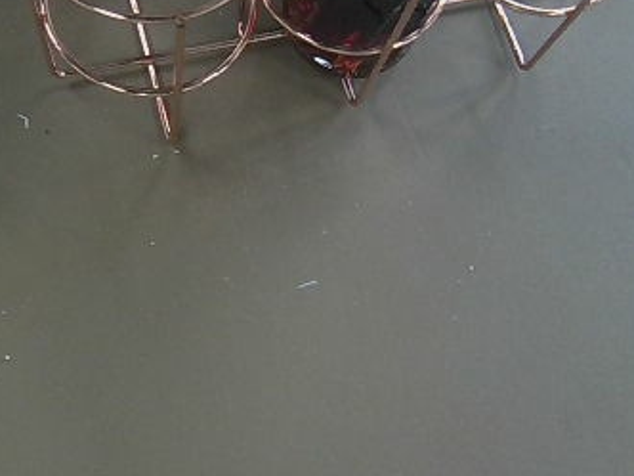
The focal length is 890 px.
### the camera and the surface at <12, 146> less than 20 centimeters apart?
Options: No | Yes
No

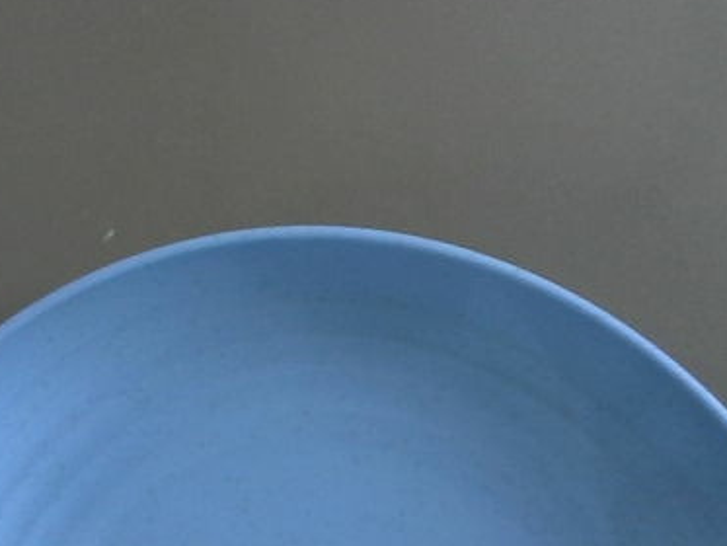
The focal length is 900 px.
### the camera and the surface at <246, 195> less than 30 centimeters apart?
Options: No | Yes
Yes

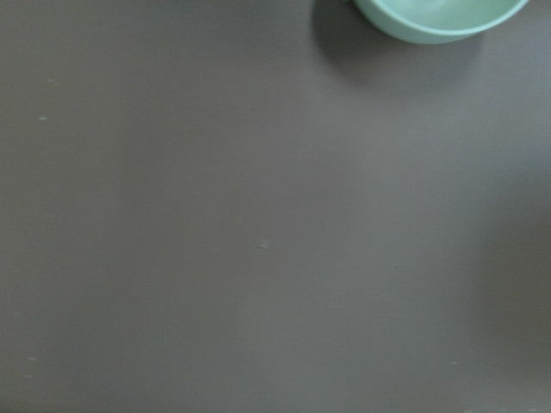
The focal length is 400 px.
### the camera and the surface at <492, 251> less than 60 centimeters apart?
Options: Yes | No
Yes

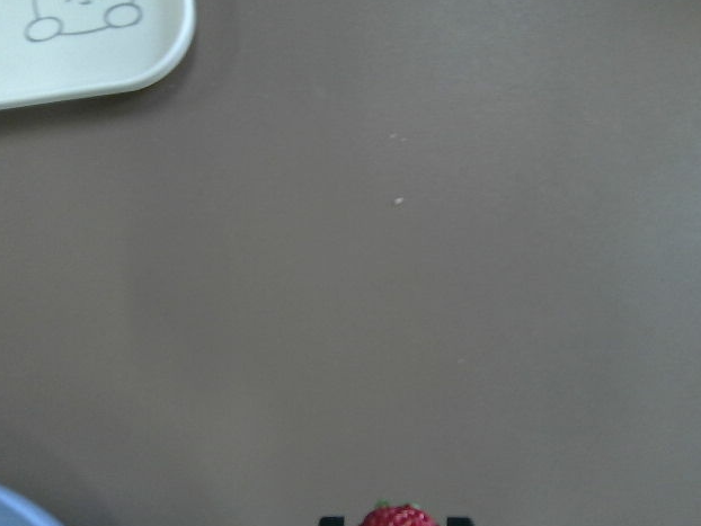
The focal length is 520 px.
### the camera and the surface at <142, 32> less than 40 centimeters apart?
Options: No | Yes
Yes

